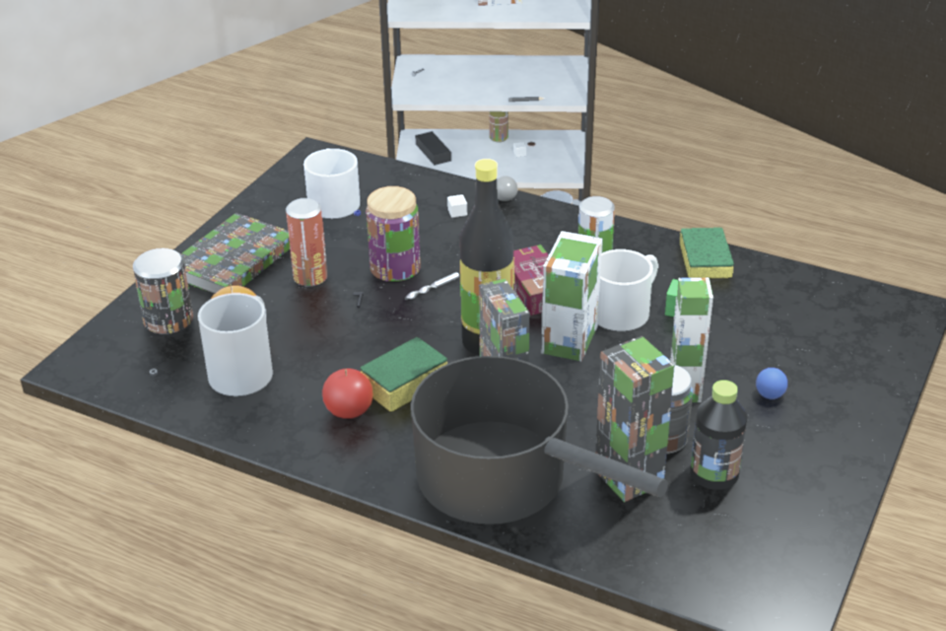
Question: Quick one: depth of the box seen at (571, 296) in m?
Answer: 1.96 meters

Question: Quick one: depth of the book seen at (234, 253) in m?
Answer: 2.21 meters

Question: Quick one: depth of the sponge seen at (401, 372) in m?
Answer: 1.94 meters

Question: Quick one: depth of the mug seen at (628, 297) in m?
Answer: 2.04 meters

